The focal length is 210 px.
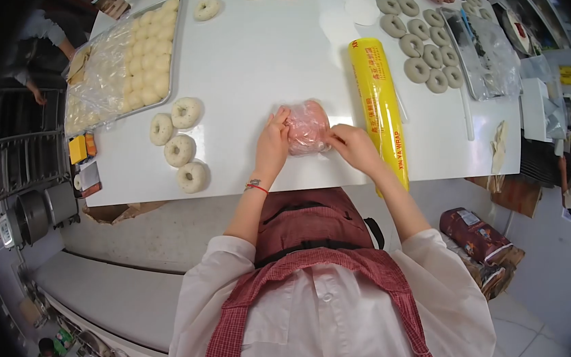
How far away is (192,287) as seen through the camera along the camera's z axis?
0.884 ft

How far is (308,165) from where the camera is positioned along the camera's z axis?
1.864 ft

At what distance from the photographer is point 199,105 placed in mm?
501

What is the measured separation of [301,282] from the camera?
9.40 inches

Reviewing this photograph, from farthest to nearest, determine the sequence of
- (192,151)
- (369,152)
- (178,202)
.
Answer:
(178,202)
(192,151)
(369,152)

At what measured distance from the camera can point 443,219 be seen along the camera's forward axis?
4.578 ft

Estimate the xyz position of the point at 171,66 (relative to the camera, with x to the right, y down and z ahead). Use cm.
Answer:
(-32.6, -31.8, 46.6)

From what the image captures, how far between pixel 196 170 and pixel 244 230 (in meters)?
0.24

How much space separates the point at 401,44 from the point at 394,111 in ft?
0.87

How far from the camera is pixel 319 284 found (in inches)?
9.02

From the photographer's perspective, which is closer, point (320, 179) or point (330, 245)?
point (330, 245)

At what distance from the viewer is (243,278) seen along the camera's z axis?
0.30 meters

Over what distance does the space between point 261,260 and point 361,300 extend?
258mm

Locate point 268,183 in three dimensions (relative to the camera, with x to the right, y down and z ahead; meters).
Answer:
(-0.037, 0.010, 0.444)

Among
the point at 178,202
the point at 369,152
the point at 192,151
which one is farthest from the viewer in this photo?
the point at 178,202

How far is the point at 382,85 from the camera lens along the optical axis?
1.401 ft

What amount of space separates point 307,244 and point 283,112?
0.28 m

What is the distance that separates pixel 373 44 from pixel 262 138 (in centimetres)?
36.0

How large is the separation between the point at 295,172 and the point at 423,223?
35.1 centimetres

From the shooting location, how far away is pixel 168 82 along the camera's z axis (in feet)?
1.56

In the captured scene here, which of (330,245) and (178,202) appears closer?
(330,245)

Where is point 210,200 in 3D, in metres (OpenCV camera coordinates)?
(-0.508, 0.141, 1.348)
